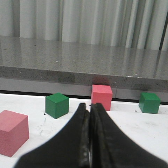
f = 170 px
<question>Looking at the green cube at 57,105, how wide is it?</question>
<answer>Around 2.5 in</answer>
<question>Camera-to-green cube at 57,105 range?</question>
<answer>Around 18.0 in</answer>
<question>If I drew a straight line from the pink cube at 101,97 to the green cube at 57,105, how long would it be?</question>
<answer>Around 5.3 in</answer>
